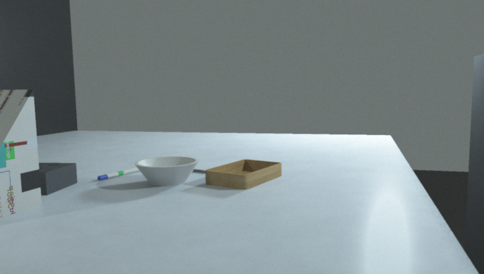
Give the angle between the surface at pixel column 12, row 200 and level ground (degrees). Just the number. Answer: 90
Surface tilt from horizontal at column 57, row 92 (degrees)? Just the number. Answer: 90
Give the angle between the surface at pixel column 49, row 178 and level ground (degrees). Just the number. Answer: 90
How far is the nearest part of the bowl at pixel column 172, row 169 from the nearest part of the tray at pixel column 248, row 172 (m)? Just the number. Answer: 0.016
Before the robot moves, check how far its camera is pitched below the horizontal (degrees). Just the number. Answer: 7
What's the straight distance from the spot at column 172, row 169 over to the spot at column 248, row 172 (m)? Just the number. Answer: 0.137
